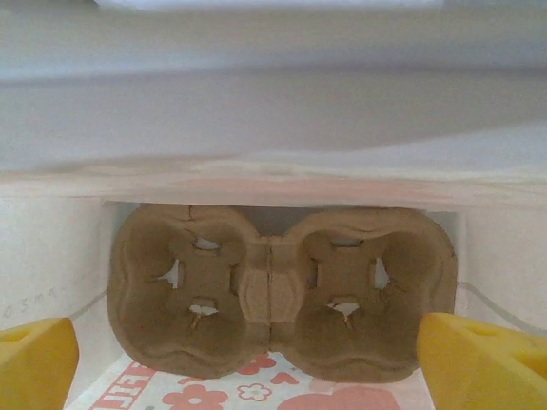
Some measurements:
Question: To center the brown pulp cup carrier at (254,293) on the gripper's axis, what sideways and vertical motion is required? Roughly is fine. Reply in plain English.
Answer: To center the brown pulp cup carrier at (254,293) on the tool axis, the gripper moves 1 centimeter to the right and 8 centimeters down.

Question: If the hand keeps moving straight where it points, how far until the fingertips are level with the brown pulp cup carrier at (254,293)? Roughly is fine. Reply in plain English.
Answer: The axial distance from the jaws to the brown pulp cup carrier at (254,293) is 11 centimeters.

